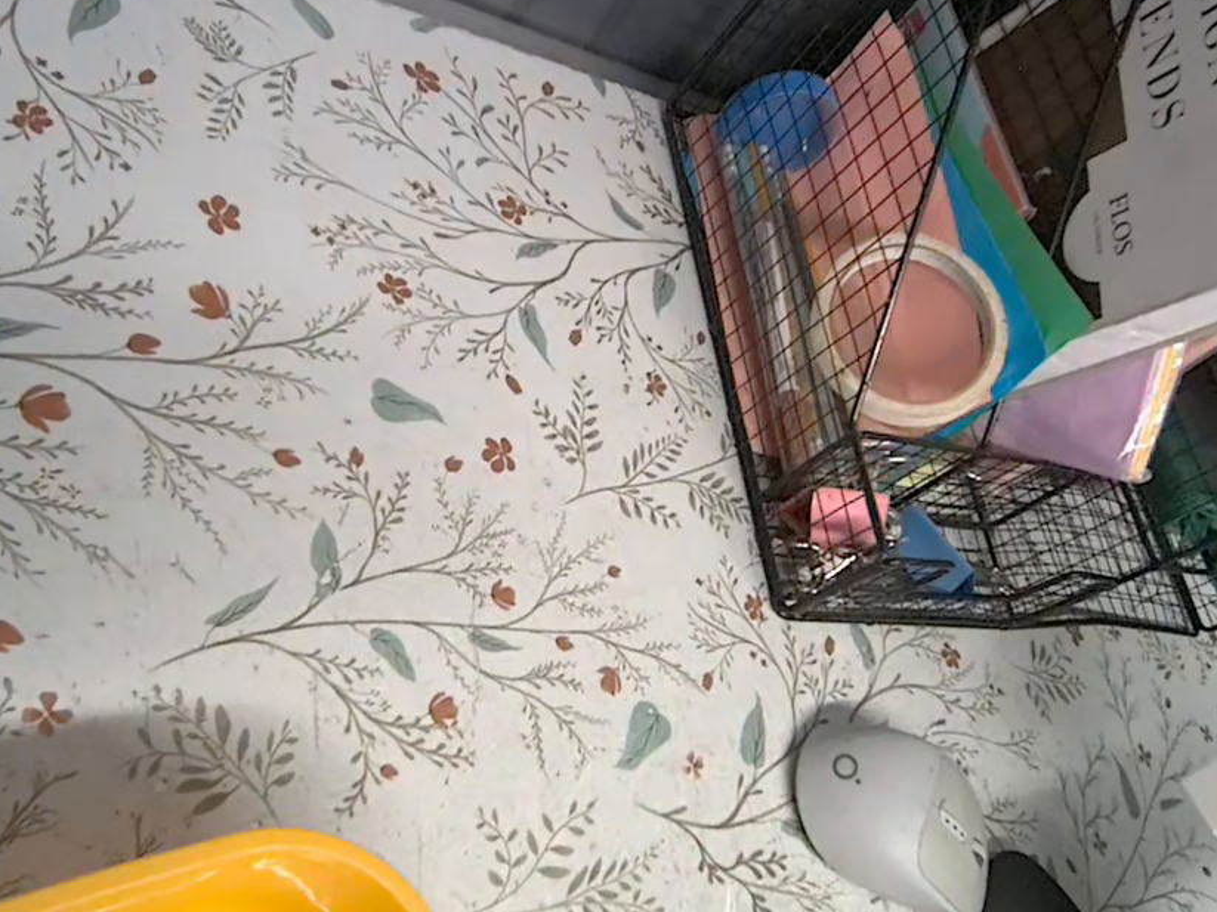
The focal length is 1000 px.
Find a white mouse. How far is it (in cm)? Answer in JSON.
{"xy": [890, 815], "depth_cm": 42.0}
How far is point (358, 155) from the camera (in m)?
0.45
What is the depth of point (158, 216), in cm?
37.8
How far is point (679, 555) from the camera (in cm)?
45.7
